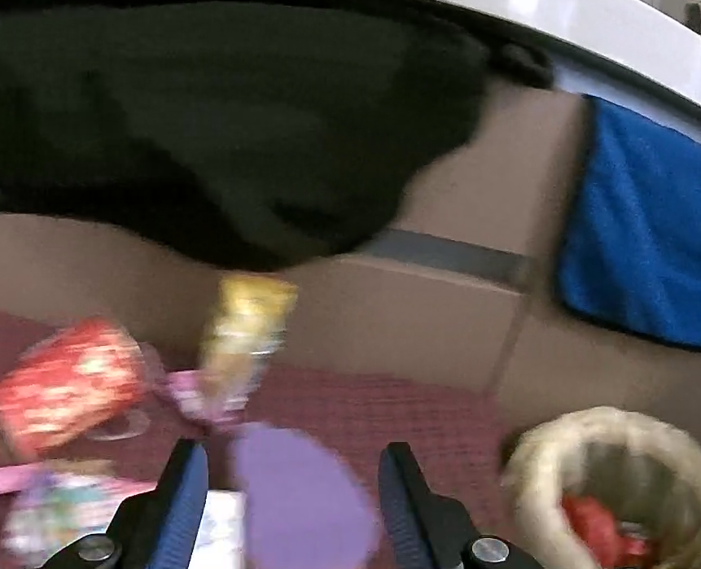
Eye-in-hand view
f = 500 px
Operator: Could you work out the distance between the blue towel at 688,252 and the black cloth at 126,130?
Robot: About 43.4 centimeters.
Operator: Please give distance of the red wrapper at 69,391 from the purple-topped round box at 301,513.
Robot: About 14.4 centimeters.
Operator: Distance between the yellow snack packet at 244,334 and the basket at 631,448 please
Robot: About 36.7 centimeters.
Operator: Camera-to-purple-topped round box at 301,513 range?
Robot: About 23.2 centimeters.
Operator: What's the distance to the red wrapper at 69,391 from the camera position?
Robot: About 24.2 centimeters.
Operator: From this vantage point, how far off is the surface at 17,240?
Robot: About 34.0 centimeters.
Operator: Where along the depth axis is the black cloth at 126,130, counting from the camera?
Robot: About 26.5 centimeters.
